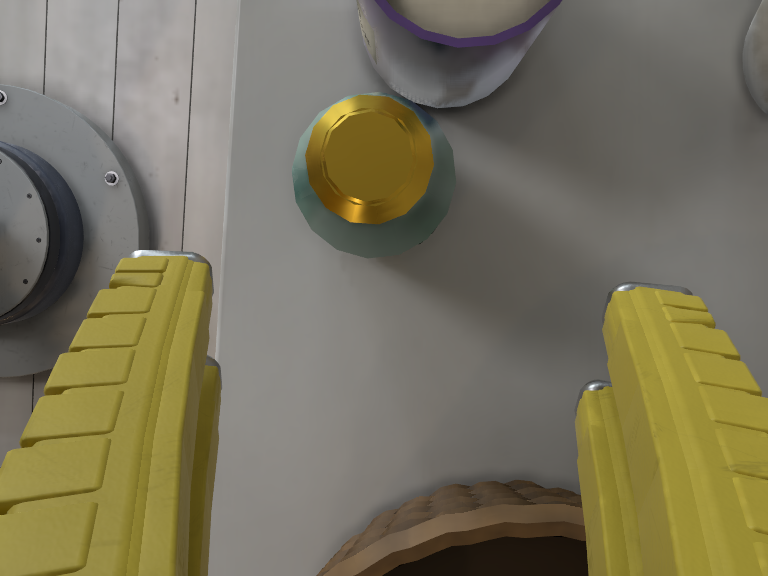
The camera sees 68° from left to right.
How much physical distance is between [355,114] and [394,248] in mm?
57

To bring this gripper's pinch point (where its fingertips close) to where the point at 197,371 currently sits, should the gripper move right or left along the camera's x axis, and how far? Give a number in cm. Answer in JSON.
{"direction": "left", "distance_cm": 4.1}

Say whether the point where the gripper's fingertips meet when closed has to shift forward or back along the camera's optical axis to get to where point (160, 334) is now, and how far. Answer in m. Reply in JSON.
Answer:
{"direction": "back", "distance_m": 0.041}

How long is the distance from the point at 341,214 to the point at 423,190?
0.025 m

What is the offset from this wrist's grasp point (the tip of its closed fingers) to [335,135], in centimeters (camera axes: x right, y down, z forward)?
(-1.9, -5.8, 1.5)

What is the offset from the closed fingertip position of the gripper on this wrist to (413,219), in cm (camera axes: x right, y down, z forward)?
(0.5, -3.9, 4.8)

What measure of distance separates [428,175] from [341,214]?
2.8 centimetres

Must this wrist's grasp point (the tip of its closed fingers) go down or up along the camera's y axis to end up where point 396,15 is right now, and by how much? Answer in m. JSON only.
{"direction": "up", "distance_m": 0.106}

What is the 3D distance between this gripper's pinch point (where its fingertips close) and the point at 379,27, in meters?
0.127

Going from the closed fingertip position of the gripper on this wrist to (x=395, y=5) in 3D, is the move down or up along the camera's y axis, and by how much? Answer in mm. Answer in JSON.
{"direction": "up", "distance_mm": 115}

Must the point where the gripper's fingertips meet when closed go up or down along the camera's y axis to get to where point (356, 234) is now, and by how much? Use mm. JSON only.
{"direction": "up", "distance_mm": 34}

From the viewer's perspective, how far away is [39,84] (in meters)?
1.067

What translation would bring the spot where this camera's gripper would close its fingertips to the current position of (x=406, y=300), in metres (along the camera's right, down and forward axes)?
(0.006, -0.009, 0.139)

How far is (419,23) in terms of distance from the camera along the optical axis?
0.200 metres

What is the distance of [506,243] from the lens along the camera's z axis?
0.924 feet

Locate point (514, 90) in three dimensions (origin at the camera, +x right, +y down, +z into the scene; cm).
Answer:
(6.4, -9.6, 27.6)

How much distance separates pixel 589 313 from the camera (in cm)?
28.4

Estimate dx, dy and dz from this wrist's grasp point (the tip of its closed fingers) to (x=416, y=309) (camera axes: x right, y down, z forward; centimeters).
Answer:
(1.1, -0.4, 13.9)

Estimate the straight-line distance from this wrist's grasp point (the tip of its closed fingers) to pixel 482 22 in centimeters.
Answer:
12.5

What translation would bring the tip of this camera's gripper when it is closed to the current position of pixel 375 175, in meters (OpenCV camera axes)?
(-0.008, -0.047, 0.015)
